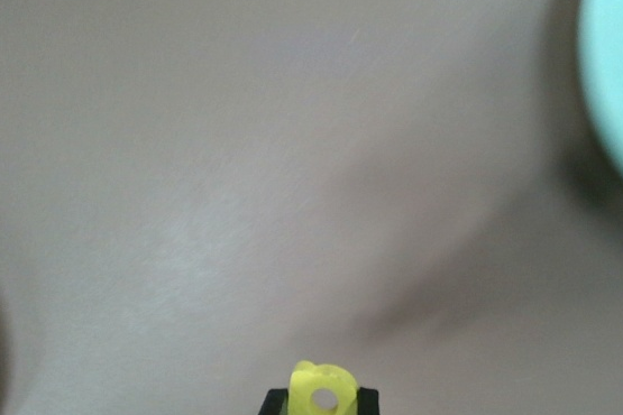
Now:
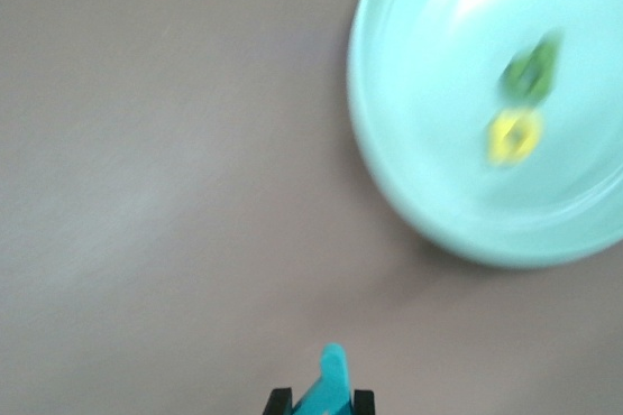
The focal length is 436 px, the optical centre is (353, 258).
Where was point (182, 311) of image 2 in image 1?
[382, 343]
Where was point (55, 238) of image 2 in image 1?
[241, 272]
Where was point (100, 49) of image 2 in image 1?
[288, 59]
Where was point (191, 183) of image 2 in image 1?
[389, 193]
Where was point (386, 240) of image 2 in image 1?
[619, 235]
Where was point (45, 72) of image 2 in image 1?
[232, 91]
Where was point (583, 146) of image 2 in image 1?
out of view
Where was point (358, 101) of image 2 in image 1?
[603, 66]
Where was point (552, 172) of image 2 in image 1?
out of view
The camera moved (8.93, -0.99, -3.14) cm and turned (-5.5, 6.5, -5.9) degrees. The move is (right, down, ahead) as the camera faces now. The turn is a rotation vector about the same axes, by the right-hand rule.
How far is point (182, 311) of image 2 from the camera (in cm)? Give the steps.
Match in image 1: (382, 343)
Lens distortion: small
Without the rotation = (382, 343) rotated by (5.5, -6.5, 5.9) degrees = (326, 300)
Disparity in x = 326 - 182 = 144 px
Pixels from centre = 326 - 353 = -27 px
Depth = (focal length * move right - pixels from centre * move ahead) / disparity = (436 * 8.93 - (-27) * (-3.14)) / 144 = (3893.48 - 84.78) / 144 = 3808.7 / 144 = 26.4 cm
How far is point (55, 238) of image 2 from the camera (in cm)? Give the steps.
Match in image 1: (241, 272)
Lens distortion: small
Without the rotation = (241, 272) rotated by (5.5, -6.5, 5.9) degrees = (187, 215)
Disparity in x = 187 - 55 = 132 px
Pixels from centre = 187 - 353 = -166 px
Depth = (focal length * move right - pixels from centre * move ahead) / disparity = (436 * 8.93 - (-166) * (-3.14)) / 132 = (3893.48 - 521.24) / 132 = 3372.24 / 132 = 25.5 cm
